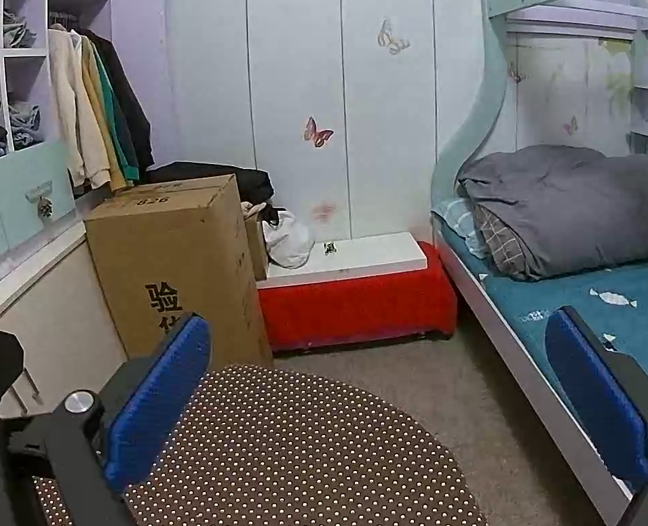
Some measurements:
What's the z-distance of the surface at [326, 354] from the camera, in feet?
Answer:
Depth: 5.9 ft.
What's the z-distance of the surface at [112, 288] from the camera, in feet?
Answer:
Depth: 4.0 ft.
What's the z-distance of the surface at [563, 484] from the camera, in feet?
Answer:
Depth: 3.3 ft.
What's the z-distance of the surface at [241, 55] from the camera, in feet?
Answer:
Depth: 5.2 ft.
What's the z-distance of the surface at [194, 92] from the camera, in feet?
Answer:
Depth: 5.4 ft.
